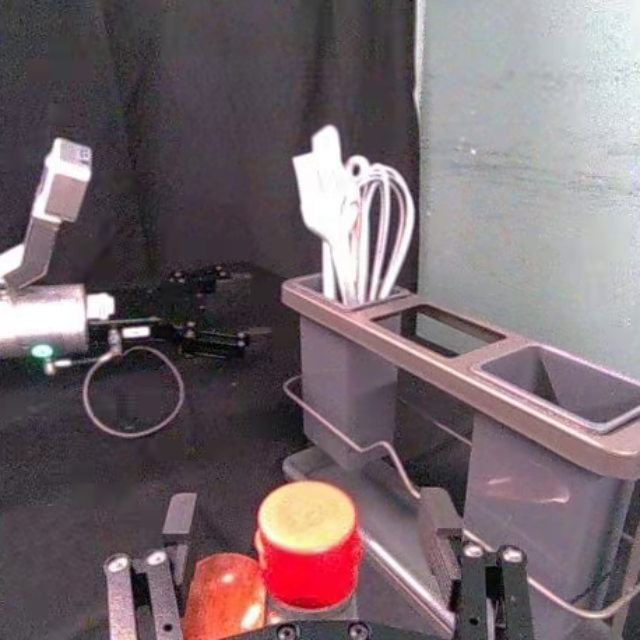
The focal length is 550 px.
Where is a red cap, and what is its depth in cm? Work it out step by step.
Pixel: (308, 541)
Endpoints: (259, 553), (359, 536)
Apparent size = sqrt((359 - 259)^2 + (553 - 536)^2) = 101 px
Actual size ≈ 2.9 cm
Depth = focal length * actual size / apparent size = 550 * 2.9 / 101 = 15.8 cm
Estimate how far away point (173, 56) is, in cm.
84.2
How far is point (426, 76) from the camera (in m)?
0.93
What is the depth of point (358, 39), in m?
0.91
